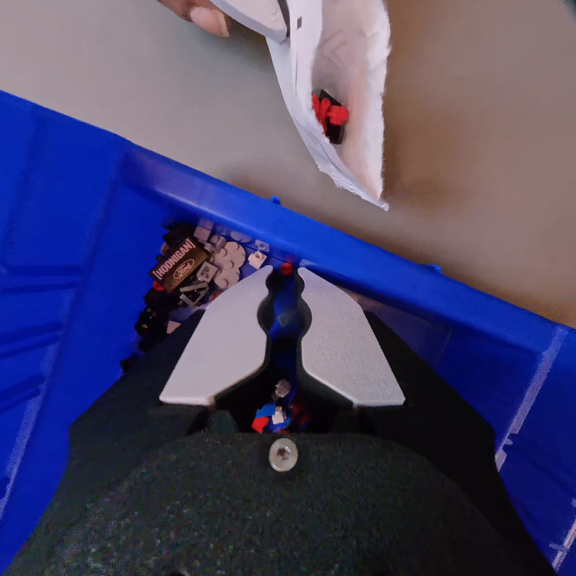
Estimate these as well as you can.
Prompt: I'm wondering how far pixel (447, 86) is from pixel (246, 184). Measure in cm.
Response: About 13.2 cm

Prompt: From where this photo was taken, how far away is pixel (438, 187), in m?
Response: About 0.148 m

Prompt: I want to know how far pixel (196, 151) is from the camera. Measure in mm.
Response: About 140 mm

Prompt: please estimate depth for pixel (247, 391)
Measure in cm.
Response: About 6.7 cm

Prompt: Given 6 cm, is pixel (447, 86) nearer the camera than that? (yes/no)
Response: No

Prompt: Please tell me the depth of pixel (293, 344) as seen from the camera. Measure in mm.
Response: About 153 mm

